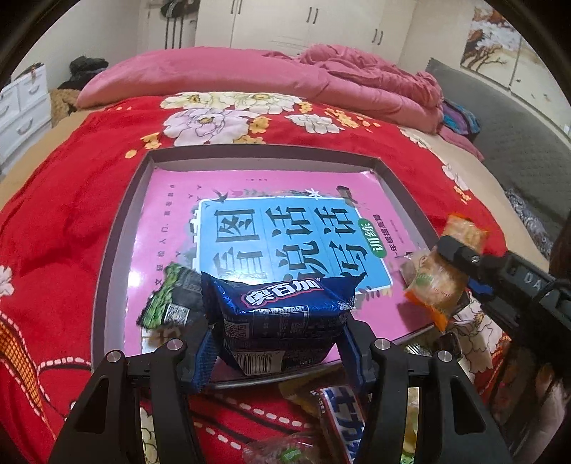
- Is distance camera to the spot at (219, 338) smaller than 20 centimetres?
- Yep.
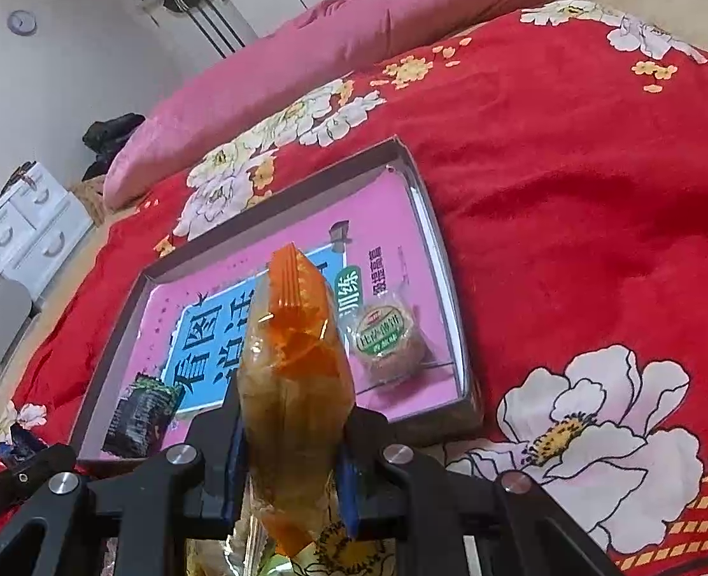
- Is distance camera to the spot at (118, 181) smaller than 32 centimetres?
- Nope.
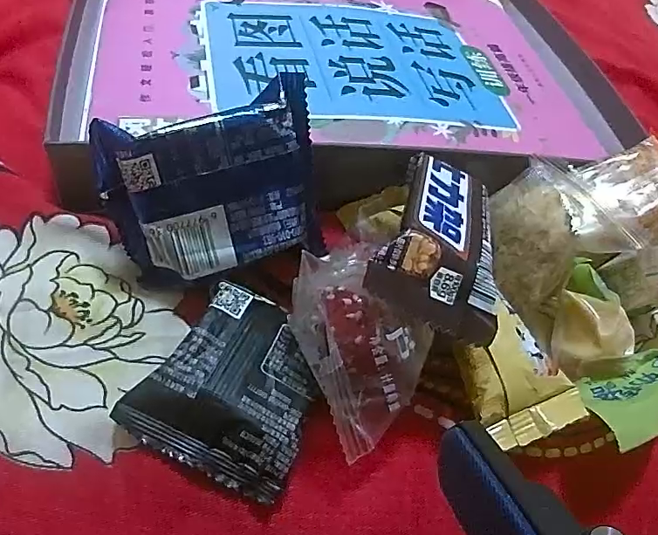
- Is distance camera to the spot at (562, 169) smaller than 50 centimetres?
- Yep.
